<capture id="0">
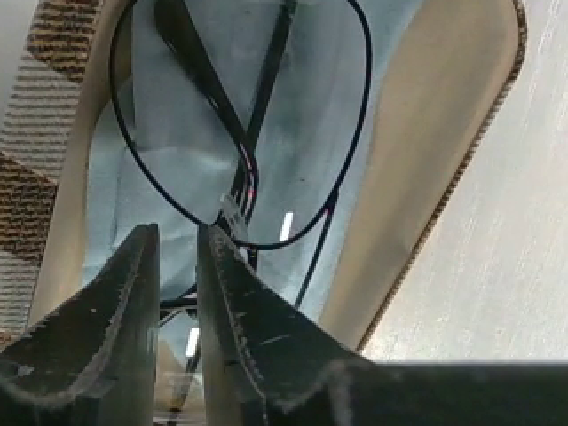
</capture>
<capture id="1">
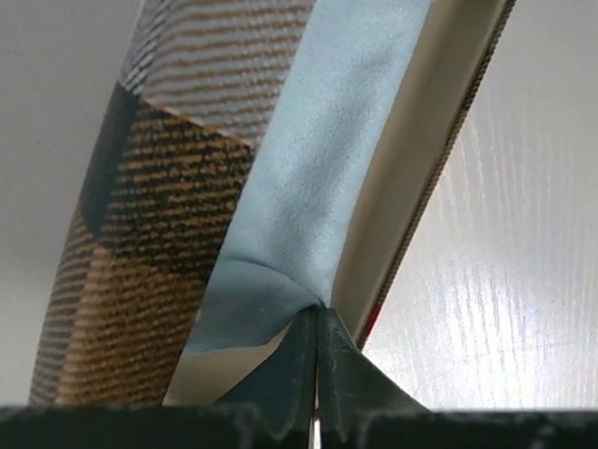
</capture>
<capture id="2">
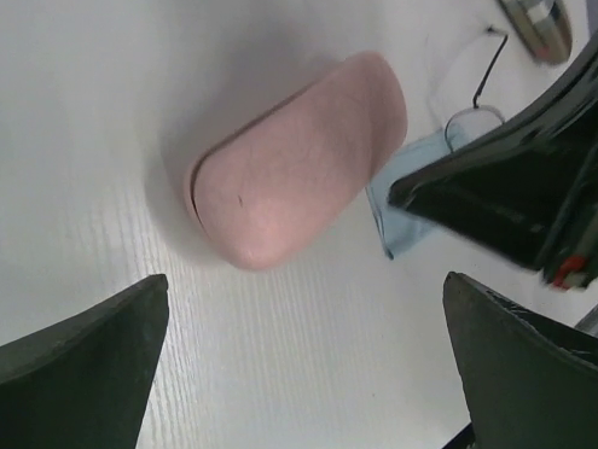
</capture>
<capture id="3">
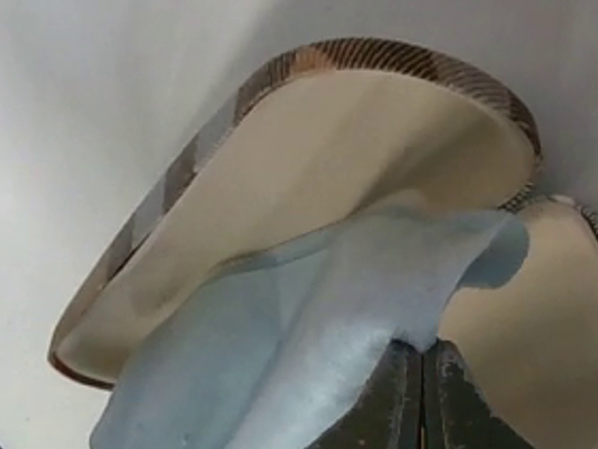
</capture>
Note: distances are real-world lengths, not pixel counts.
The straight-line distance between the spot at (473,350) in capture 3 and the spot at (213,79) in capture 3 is 10.4 centimeters.
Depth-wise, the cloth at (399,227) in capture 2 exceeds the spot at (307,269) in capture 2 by 5.7 centimeters.
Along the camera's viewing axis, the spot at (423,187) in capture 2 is 23.8 centimeters out.
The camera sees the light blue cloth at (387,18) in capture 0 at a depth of 14.4 centimeters.
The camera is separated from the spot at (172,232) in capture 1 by 7.9 centimeters.
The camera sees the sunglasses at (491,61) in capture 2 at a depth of 43.7 centimeters.
